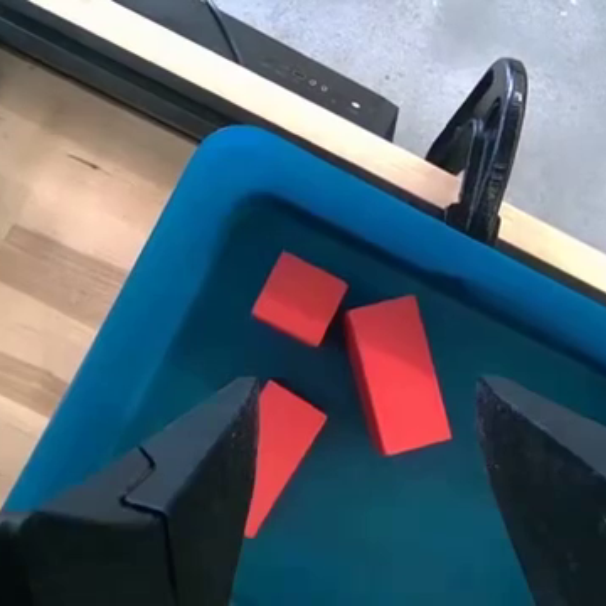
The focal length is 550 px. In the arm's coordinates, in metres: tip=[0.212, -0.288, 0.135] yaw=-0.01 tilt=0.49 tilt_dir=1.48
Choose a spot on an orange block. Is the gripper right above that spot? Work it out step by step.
Orange block: at (290, 419)
Where the gripper would land: (333, 383)
Error right in the image ≈ -0.020 m
Error up in the image ≈ -0.015 m
Image right, in the arm's axes = (cos(yaw), sin(yaw)) = (cos(-0.01), sin(-0.01)) = (1.000, -0.010)
Image up, in the arm's axes = (-sin(yaw), cos(yaw)) = (0.010, 1.000)
Move = error right · image right + error up · image up = -0.020 · (1.000, -0.010) + (-0.015) · (0.010, 1.000) = (-0.020, -0.015) m
Target = tip + move = (0.212, -0.288) + (-0.020, -0.015) = (0.192, -0.303) m
Distance to move = √((-0.020)² + (-0.015)²) = 0.025 m
Lined up (within 0.02 m)? 0.025 ≥ 0.02, so no
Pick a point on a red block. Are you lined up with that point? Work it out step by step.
Red block: at (384, 327)
Where the gripper would land: (333, 383)
Error right in the image ≈ 0.019 m
Error up in the image ≈ 0.023 m
Image right, in the arm's axes = (cos(yaw), sin(yaw)) = (cos(-0.01), sin(-0.01)) = (1.000, -0.010)
Image up, in the arm's axes = (-sin(yaw), cos(yaw)) = (0.010, 1.000)
Move = error right · image right + error up · image up = 0.019 · (1.000, -0.010) + 0.023 · (0.010, 1.000) = (0.019, 0.023) m
Target = tip + move = (0.212, -0.288) + (0.019, 0.023) = (0.231, -0.265) m
Distance to move = √(0.019² + 0.023²) = 0.030 m
Lined up (within 0.02 m)? 0.030 ≥ 0.02, so no
